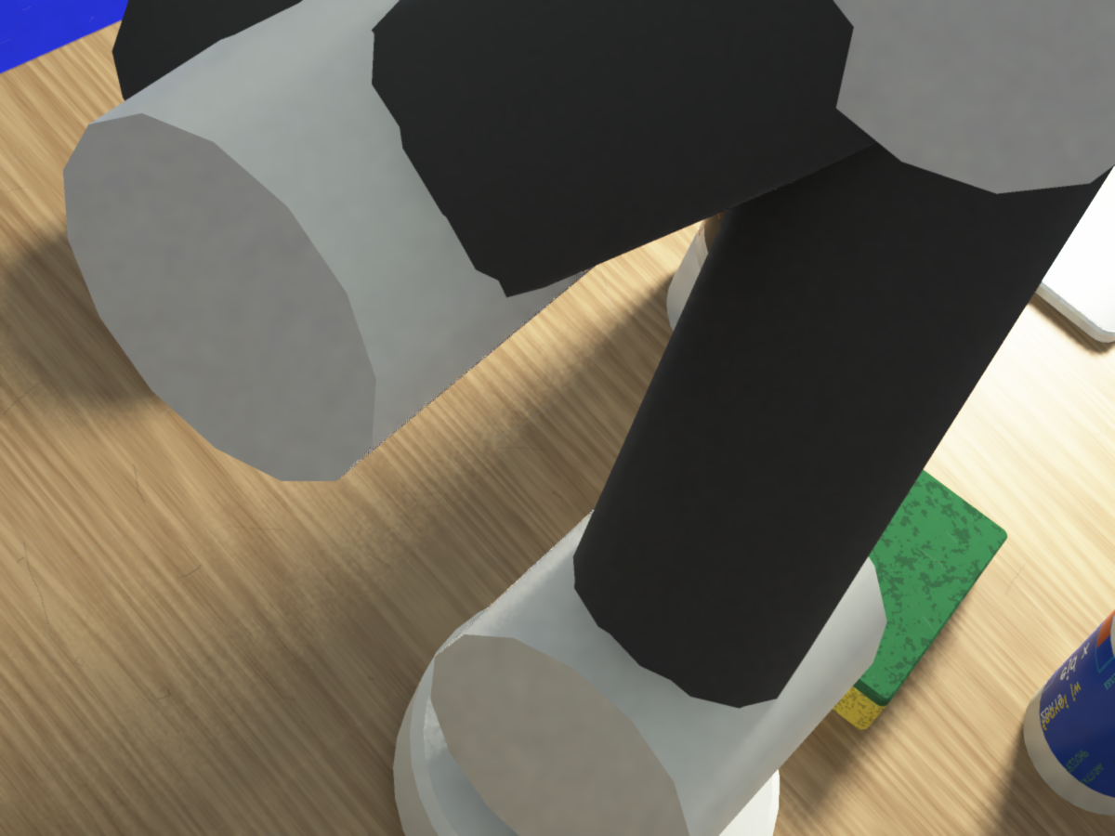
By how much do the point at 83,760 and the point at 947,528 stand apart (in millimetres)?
352

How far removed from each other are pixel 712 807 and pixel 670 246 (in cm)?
35.5

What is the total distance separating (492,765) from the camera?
76.5 centimetres

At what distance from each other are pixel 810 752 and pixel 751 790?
15.1 centimetres

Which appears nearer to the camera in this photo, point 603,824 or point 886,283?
point 886,283

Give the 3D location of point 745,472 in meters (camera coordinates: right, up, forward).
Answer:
(0.050, -0.015, 0.626)

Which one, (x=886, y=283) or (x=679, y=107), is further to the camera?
(x=886, y=283)

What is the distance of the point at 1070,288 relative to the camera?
1.056 meters

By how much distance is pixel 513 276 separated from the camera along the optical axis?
565 millimetres

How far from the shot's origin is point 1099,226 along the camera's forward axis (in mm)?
1084

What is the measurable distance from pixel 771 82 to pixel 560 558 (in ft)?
0.898

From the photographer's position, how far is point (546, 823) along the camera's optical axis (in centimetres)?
76.4

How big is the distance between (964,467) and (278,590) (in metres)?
0.306

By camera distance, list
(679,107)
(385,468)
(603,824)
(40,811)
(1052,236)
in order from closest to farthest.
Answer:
(679,107), (1052,236), (603,824), (40,811), (385,468)

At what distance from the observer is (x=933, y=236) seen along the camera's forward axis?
0.542 meters

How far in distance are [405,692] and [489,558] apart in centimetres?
6.9

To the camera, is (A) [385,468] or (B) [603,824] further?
(A) [385,468]

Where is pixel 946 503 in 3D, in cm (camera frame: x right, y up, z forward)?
(15.7, -3.5, 94.3)

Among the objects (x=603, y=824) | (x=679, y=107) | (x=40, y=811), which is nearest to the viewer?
(x=679, y=107)

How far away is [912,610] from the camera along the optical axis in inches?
35.78

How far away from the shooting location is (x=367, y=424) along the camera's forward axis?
0.553 metres

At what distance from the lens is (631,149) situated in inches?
20.69

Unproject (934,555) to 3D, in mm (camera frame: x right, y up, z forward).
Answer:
(149, -54, 927)
